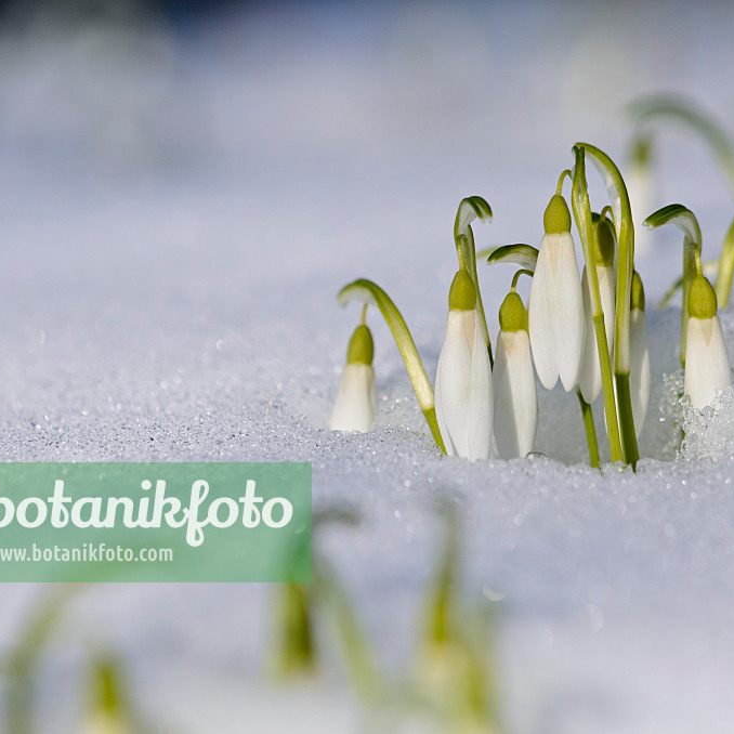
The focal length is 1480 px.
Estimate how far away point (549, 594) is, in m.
0.184
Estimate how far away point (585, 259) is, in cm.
21.0
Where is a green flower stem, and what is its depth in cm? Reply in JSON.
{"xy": [618, 296], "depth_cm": 21.0}
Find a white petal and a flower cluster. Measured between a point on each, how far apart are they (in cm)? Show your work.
White petal: at (568, 315), depth ≈ 20.7 cm
Flower cluster: at (564, 325), depth ≈ 20.7 cm
Offset in the image plane ≈ 0.2 cm
Depth offset = 20.7 − 20.7 = 0.0 cm
Straight-line distance = √(offset in the image plane² + depth offset²) = √(0.2² + 0.0²) = 0.2 cm
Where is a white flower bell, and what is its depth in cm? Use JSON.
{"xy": [556, 303], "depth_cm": 20.7}
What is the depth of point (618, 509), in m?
0.199
